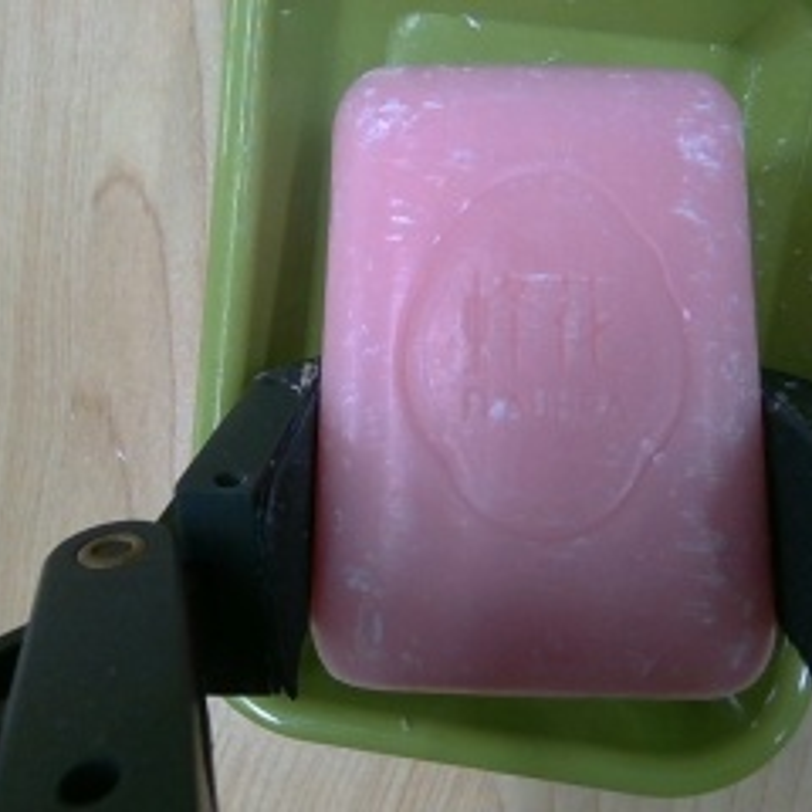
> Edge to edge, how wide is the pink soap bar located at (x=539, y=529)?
Roughly 46 mm
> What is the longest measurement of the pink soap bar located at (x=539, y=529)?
Roughly 65 mm
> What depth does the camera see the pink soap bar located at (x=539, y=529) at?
Roughly 75 mm
